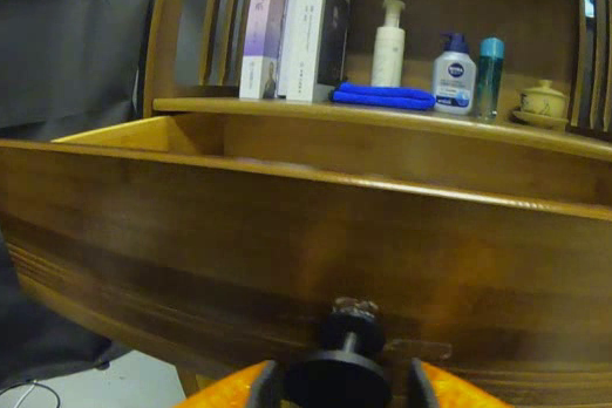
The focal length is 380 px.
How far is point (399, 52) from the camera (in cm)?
52.4
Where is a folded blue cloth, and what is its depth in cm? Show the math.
Pixel: (382, 95)
Edges: (332, 92), (435, 101)
Apparent size = √((435 - 332)² + (101 - 92)²) = 103 px
True size ≈ 13.8 cm
Distance = focal length × true size / apparent size = 380 × 13.8 / 103 = 50.9 cm
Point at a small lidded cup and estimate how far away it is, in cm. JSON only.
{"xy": [542, 101], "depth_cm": 50.3}
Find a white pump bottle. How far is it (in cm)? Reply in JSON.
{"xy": [389, 42], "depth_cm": 51.7}
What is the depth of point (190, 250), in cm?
15.8
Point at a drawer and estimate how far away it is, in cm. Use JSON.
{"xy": [393, 273], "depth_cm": 14.2}
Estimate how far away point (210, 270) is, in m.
0.159
